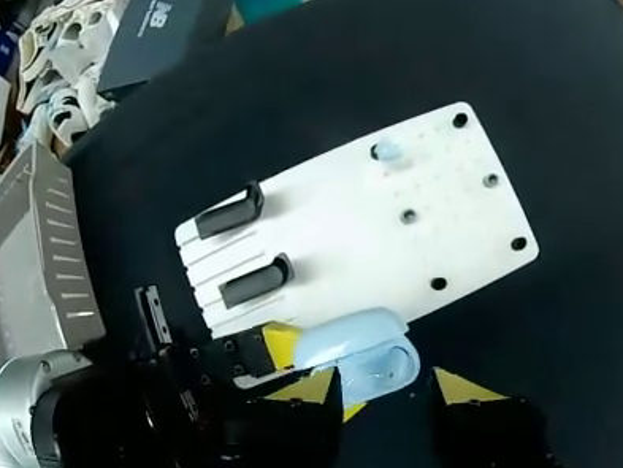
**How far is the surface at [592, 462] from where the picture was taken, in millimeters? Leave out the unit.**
211

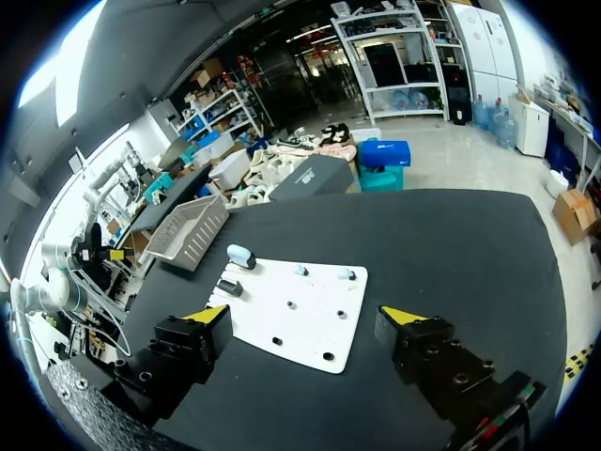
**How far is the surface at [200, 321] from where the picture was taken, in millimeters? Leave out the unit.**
72

